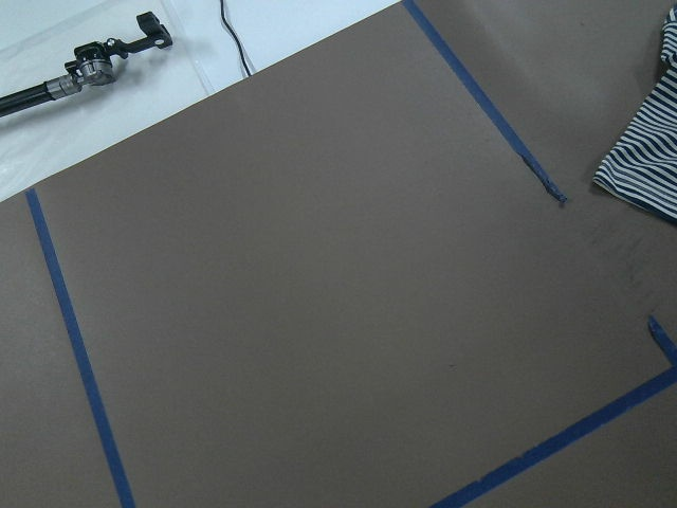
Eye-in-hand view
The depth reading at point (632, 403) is 35.1 centimetres.
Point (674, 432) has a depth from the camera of 34.2 centimetres.
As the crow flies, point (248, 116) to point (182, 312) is 19.0 centimetres.
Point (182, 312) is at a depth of 40.9 centimetres.
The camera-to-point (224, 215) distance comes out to 43.2 centimetres.
